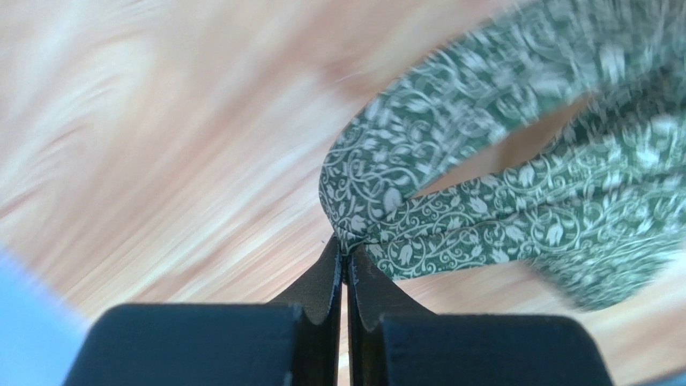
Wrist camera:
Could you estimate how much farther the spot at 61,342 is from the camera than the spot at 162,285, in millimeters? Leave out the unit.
63
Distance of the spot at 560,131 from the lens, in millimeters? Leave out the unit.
178
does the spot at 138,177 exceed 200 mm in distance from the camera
yes
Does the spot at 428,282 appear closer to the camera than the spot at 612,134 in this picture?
no
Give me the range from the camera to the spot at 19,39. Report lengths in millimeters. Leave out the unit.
223
